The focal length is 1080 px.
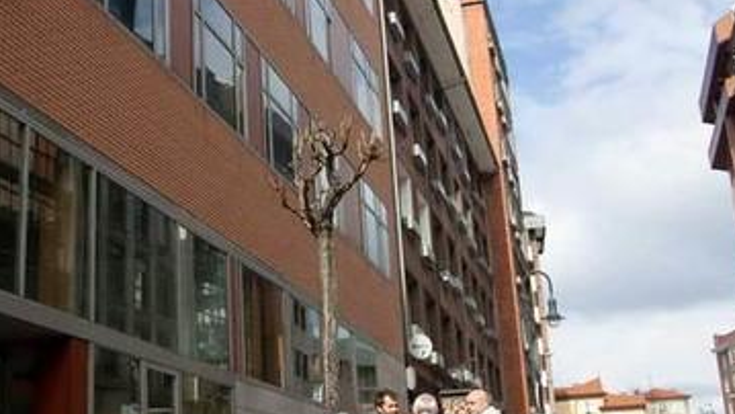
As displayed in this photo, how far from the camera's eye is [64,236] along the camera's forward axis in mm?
11607

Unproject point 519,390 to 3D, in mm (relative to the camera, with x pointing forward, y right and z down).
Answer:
(60823, 7875, 9760)

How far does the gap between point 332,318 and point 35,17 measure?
5.67m

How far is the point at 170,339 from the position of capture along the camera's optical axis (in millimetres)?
14429

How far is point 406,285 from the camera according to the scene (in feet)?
109

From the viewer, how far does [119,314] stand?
1284 cm

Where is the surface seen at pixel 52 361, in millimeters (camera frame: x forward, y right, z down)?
(11463, -3421, 1682)

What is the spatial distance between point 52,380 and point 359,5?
2161cm

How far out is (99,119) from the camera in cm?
1282

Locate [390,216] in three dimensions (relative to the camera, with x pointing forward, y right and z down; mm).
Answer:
(31637, 563, 239)

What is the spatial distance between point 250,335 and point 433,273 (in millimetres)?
21016

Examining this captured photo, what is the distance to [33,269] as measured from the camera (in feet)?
35.4

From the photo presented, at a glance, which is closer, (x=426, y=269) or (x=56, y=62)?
(x=56, y=62)

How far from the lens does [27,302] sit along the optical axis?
412 inches

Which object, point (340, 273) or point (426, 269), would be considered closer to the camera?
point (340, 273)

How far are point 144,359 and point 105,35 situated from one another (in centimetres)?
410

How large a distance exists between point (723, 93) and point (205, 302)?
65.3 m

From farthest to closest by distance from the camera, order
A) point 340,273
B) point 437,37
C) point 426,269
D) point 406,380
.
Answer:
point 437,37 → point 426,269 → point 406,380 → point 340,273

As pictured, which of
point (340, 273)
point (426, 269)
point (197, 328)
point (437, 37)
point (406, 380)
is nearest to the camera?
point (197, 328)

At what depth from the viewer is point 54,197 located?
1142 centimetres

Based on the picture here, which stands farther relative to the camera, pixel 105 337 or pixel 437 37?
pixel 437 37

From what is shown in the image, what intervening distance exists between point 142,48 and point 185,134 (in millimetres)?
1799

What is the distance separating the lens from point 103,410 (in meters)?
12.1
